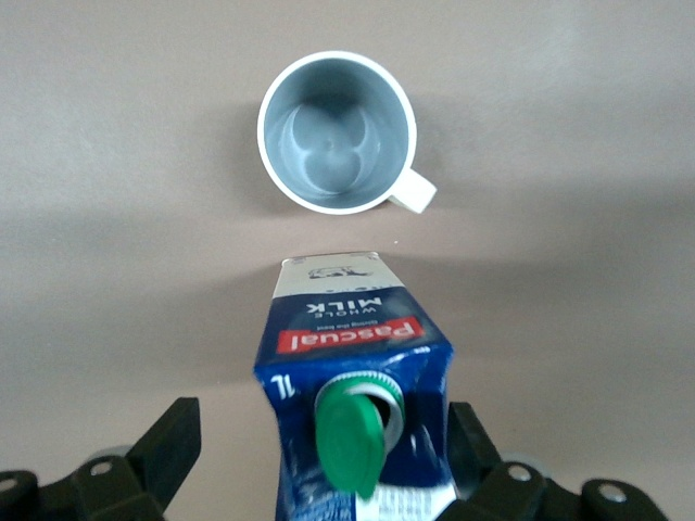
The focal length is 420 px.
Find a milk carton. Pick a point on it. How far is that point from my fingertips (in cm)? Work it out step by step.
Where the fingertips would meet: pixel (324, 424), depth ≈ 16.4 cm
Milk carton: pixel (353, 360), depth ≈ 14.2 cm
Ahead = object depth − fingertip depth = 14.2 − 16.4 = -2.2 cm
Right of the fingertips ≈ 1.1 cm
Down from the fingertips ≈ -3.0 cm
Distance = √(ahead² + right² + down²) = √((-2.2)² + 1.1² + (-3.0)²) = 3.9 cm
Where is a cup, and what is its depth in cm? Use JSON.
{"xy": [337, 118], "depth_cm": 30.4}
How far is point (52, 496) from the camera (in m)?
0.100
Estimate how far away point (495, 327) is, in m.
0.351
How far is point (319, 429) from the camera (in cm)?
13.8
